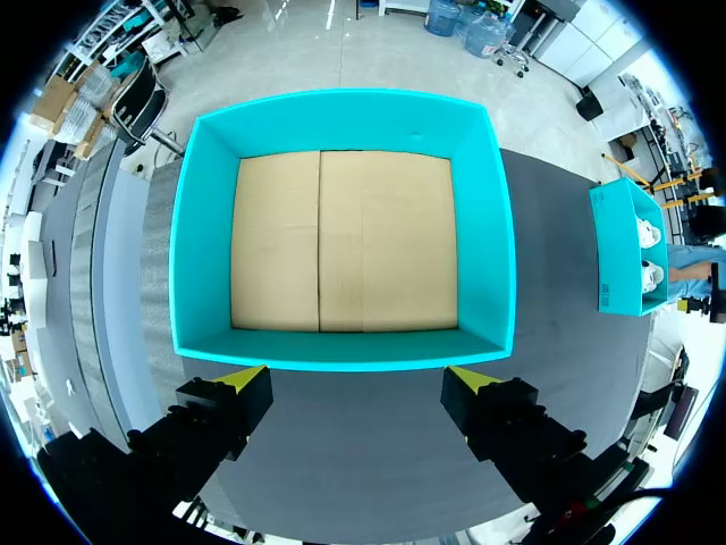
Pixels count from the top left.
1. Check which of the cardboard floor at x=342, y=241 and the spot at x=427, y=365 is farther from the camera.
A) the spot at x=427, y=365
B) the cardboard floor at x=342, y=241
B) the cardboard floor at x=342, y=241
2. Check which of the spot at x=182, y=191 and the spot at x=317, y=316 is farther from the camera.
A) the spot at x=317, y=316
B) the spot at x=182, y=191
A) the spot at x=317, y=316
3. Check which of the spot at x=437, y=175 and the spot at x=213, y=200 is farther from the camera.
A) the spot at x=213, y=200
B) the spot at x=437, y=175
B) the spot at x=437, y=175
